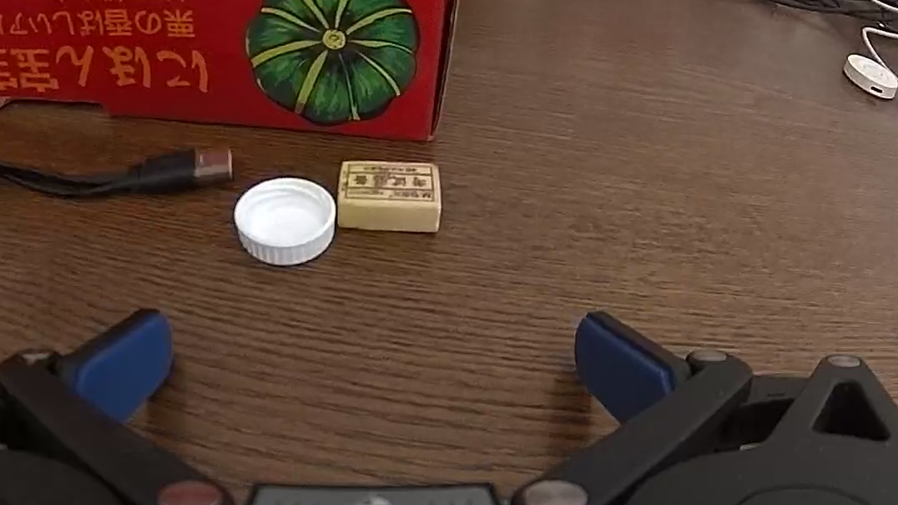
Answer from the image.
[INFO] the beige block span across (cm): 3
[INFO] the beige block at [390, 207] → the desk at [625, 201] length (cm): 9
